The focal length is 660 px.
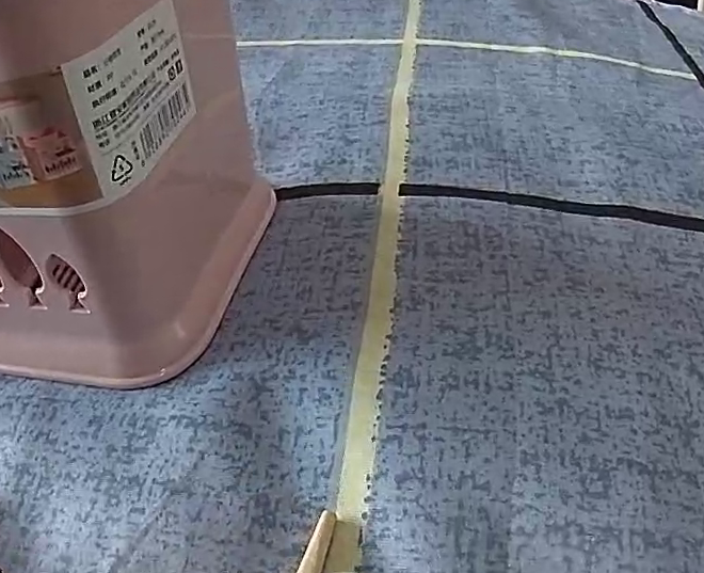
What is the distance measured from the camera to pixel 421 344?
164 mm

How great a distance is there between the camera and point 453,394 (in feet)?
0.50

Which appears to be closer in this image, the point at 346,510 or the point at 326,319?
the point at 346,510

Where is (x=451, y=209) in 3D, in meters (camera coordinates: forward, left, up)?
(0.209, -0.032, 0.025)

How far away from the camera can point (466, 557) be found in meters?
0.12

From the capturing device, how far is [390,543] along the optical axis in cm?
12.4

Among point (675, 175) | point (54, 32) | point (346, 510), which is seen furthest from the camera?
point (675, 175)

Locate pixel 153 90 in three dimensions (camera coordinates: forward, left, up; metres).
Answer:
(0.140, 0.043, 0.046)

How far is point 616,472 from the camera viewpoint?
0.13 meters

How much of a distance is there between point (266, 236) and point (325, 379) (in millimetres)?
64

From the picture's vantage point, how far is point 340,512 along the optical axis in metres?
0.13

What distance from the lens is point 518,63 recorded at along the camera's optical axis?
306mm

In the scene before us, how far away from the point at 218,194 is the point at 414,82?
0.14m

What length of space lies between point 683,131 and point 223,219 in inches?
7.80

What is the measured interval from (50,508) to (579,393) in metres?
0.13

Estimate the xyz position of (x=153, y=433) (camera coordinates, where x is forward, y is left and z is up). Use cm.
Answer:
(14.8, 4.7, -3.4)

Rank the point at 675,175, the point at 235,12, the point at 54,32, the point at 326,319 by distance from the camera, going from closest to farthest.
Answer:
the point at 54,32 < the point at 326,319 < the point at 675,175 < the point at 235,12

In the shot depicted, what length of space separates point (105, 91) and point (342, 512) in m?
0.10

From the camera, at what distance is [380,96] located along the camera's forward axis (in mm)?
276

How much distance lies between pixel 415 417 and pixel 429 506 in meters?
0.02

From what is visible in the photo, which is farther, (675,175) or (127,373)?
(675,175)

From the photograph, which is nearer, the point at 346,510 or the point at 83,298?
the point at 346,510

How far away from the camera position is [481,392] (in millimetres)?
152
